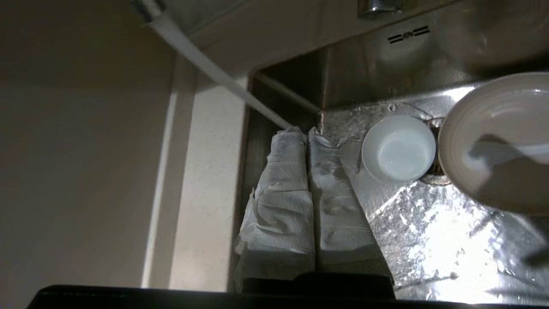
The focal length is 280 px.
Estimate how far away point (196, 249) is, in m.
0.461
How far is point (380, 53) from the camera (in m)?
0.381
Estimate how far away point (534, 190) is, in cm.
34.8
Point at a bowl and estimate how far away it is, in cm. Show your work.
Location: (398, 148)
Edges: (395, 114), (401, 183)
Size in the image = √((401 − 395)² + (183 − 114)²) = 69 px
Actual size ≈ 11.4 cm
Distance from the camera = focal length × actual size ÷ size in the image = 280 × 11.4 ÷ 69 = 46.3 cm
